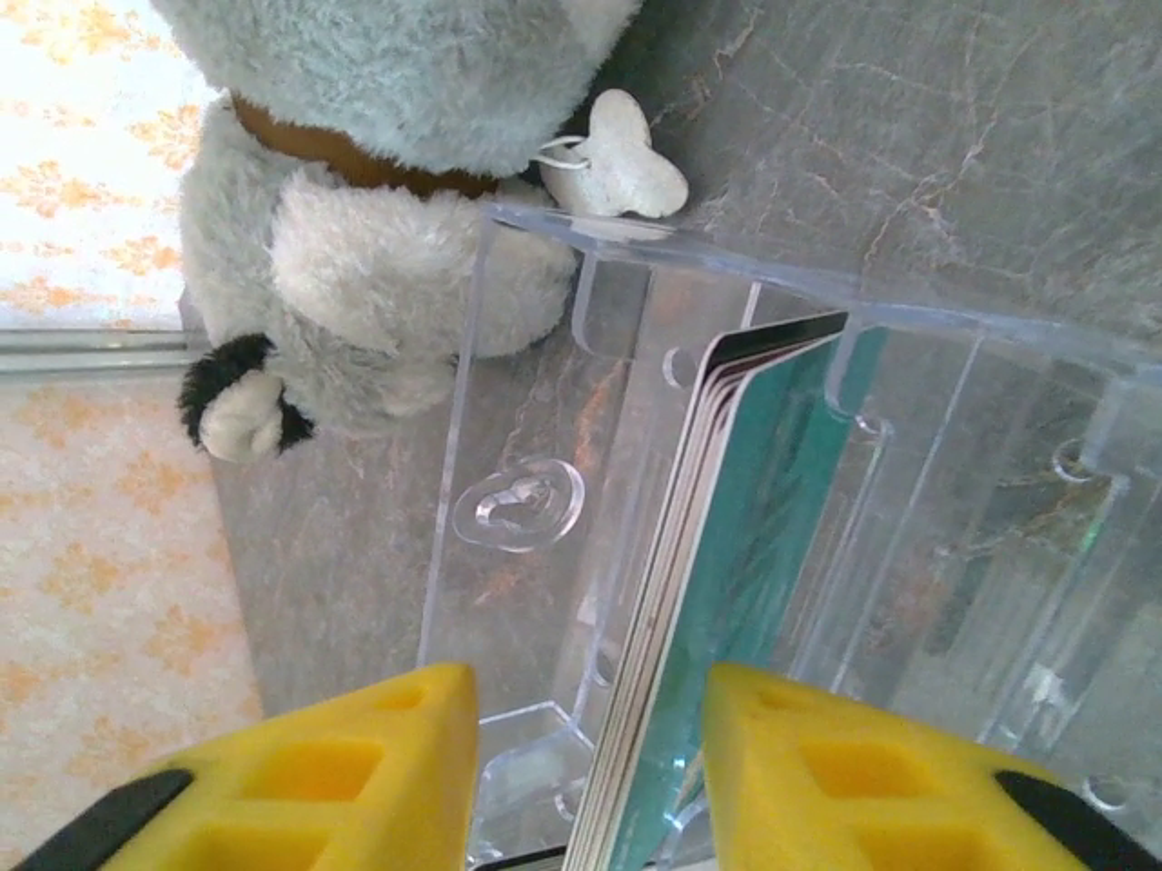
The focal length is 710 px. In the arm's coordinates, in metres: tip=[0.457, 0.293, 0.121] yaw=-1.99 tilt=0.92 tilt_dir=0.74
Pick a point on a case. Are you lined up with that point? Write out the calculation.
Case: at (977, 588)
Spot straight below the gripper: (930, 552)
Gap right in the picture ≈ 0.010 m
Gap up in the picture ≈ -0.006 m
Picture right, in the arm's axes = (cos(yaw), sin(yaw)) = (cos(-1.99), sin(-1.99)) = (-0.407, -0.913)
Picture up, in the arm's axes = (-sin(yaw), cos(yaw)) = (0.913, -0.407)
Move = gap right * picture right + gap up * picture up = 0.010 * (-0.407, -0.913) + (-0.006) * (0.913, -0.407) = (-0.010, -0.007) m
Goal = tip + move = (0.457, 0.293) + (-0.010, -0.007) = (0.447, 0.286) m
Distance to move = sqrt((-0.010)^2 + (-0.007)^2) = 0.012 m
Lined up (within 0.02 m)? 0.012 < 0.02, so yes
